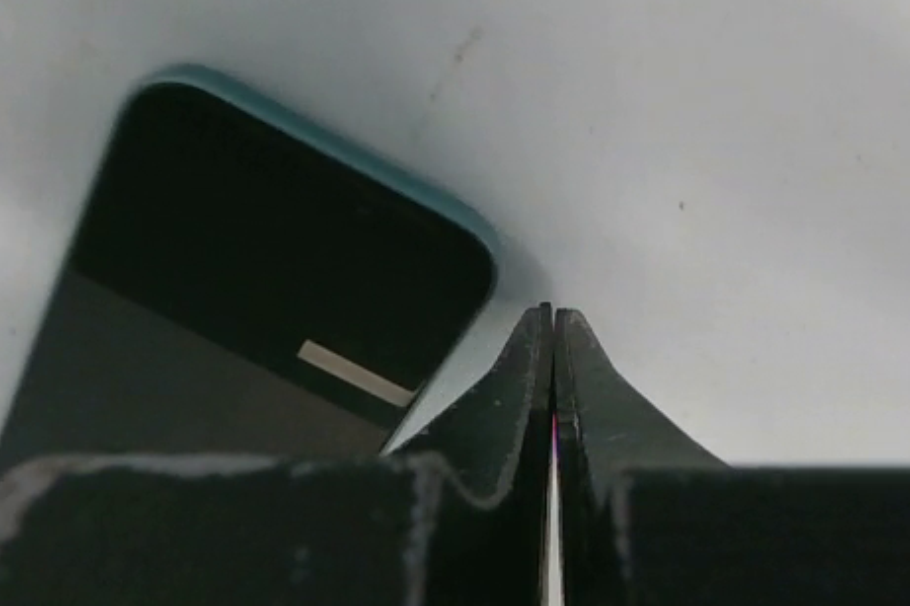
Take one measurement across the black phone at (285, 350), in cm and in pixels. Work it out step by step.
Physical size ≈ 7.2 cm
Opposite edges: (64, 267), (413, 399)
Apparent size = √((413 - 64)² + (399 - 267)²) = 373 px
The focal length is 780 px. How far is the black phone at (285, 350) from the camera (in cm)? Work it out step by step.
Distance from the camera = focal length × physical size / apparent size = 780 × 7.2 / 373 = 15.1 cm
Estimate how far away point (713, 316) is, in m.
0.162
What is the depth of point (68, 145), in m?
0.139
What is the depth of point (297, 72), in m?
0.134
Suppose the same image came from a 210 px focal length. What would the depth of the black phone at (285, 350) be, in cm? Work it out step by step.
Distance from the camera = focal length × physical size / apparent size = 210 × 7.2 / 373 = 4.1 cm
